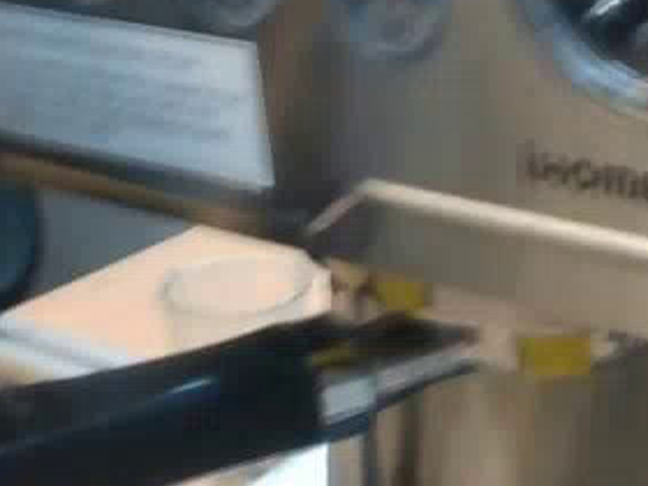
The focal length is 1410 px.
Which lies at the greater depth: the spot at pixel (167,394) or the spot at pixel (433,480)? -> the spot at pixel (433,480)
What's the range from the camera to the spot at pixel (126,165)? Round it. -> 11 inches
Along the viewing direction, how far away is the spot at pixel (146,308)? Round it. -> 30 inches
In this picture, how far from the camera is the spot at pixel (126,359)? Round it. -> 26 inches
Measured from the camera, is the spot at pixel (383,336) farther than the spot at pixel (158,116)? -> yes
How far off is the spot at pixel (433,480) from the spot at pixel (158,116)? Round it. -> 7 inches
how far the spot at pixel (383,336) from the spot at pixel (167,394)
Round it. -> 2 inches
